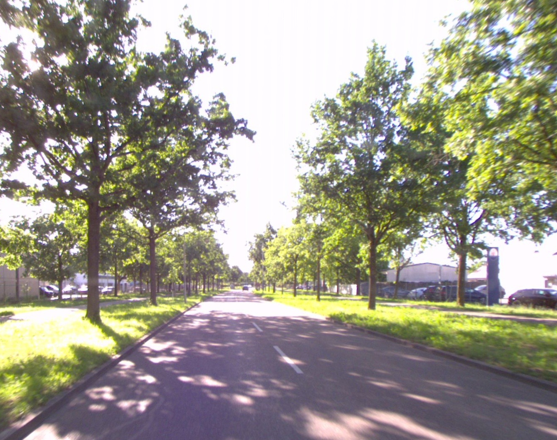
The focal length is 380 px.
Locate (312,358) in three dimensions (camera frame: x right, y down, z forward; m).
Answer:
(0.74, 3.09, 8.41)

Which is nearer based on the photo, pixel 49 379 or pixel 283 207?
pixel 49 379

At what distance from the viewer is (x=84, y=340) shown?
9.46 m

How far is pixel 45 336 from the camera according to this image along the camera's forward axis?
33.5ft

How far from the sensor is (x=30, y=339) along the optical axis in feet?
31.9

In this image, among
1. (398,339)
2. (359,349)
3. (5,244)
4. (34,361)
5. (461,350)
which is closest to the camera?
(34,361)

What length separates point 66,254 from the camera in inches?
1422

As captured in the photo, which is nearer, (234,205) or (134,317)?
(134,317)

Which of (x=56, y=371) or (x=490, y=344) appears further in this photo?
(x=490, y=344)

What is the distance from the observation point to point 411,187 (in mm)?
17506

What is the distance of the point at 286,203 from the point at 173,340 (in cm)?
1327

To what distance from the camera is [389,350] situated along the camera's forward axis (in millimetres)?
9970

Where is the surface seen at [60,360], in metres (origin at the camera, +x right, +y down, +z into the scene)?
(-4.56, 2.87, 7.00)

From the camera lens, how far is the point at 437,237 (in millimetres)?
29556

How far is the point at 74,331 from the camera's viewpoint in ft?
36.1

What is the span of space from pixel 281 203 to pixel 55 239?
94.3ft

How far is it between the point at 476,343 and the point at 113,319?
12.9 metres

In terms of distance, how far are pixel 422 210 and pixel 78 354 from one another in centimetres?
1892

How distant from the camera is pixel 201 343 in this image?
1038cm

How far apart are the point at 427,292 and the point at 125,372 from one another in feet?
120

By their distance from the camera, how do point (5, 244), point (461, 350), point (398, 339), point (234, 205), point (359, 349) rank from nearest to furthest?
point (461, 350) < point (359, 349) < point (398, 339) < point (5, 244) < point (234, 205)

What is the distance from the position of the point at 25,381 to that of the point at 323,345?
7436mm

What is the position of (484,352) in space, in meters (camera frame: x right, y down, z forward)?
(4.48, 2.98, 8.97)
